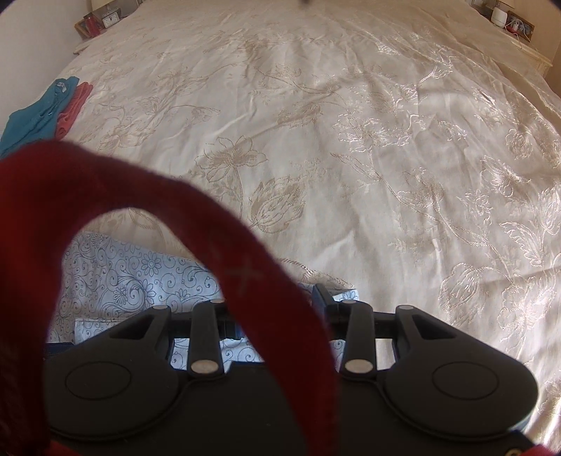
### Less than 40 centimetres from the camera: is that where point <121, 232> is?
yes

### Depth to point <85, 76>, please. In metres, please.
About 0.46 metres from the camera.

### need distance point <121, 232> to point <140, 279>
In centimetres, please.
It's about 7 centimetres.

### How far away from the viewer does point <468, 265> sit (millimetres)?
196 millimetres.

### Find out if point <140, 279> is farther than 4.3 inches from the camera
yes

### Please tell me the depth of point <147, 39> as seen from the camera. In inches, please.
It's 20 inches away.

